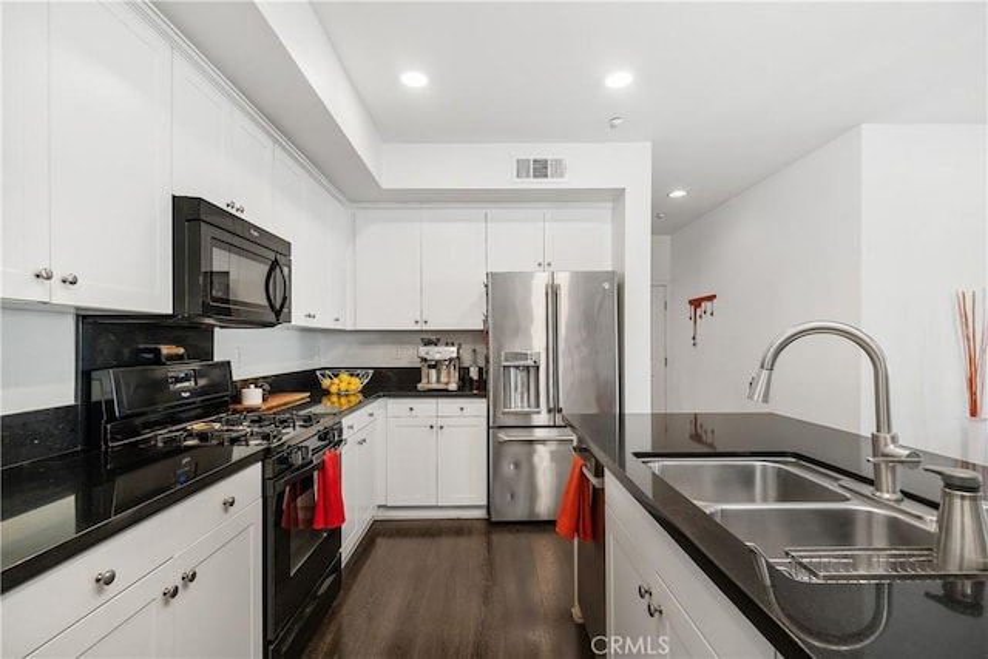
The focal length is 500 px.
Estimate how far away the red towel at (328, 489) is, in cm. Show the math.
Edge pixels: (334, 448), (327, 530)
Real span ~ 35.7 cm
Span in the image = sqrt((334 - 327)**2 + (530 - 448)**2) = 82 px
Distance from the camera = focal length * real span / span in the image = 500 * 35.7 / 82 = 217.7 cm
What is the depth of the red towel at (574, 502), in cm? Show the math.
Edge pixels: (575, 453), (575, 539)
Real span ~ 33.2 cm
Span in the image = 539 - 453 = 86 px
Distance from the camera = focal length * real span / span in the image = 500 * 33.2 / 86 = 193.0 cm
